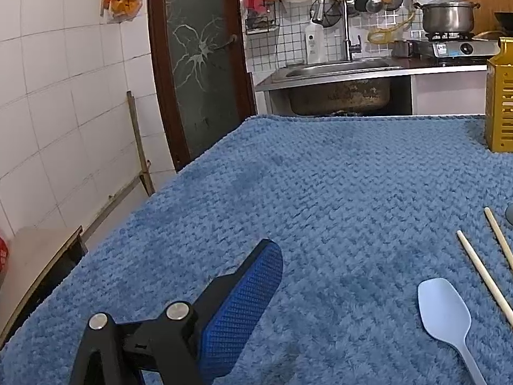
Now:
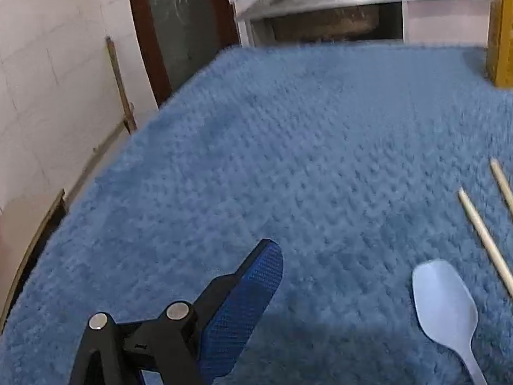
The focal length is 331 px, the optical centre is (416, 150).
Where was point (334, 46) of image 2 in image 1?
[348, 119]
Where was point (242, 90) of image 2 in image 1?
[269, 152]
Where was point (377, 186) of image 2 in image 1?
[390, 228]
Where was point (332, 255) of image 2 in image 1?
[353, 279]
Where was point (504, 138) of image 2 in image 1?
[497, 192]
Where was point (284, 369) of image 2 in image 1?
[309, 360]
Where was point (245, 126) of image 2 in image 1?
[274, 181]
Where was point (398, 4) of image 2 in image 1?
[407, 79]
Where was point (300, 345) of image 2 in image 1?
[324, 342]
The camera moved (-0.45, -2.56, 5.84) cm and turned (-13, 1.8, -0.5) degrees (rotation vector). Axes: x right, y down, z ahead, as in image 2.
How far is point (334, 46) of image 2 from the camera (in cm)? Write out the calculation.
In image 1: (348, 119)
Lens distortion: too large to triangulate
Depth by eye ≈ 56.3 cm
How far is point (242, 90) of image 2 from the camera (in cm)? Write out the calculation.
In image 1: (269, 152)
Lens distortion: too large to triangulate
Depth by eye ≈ 42.5 cm
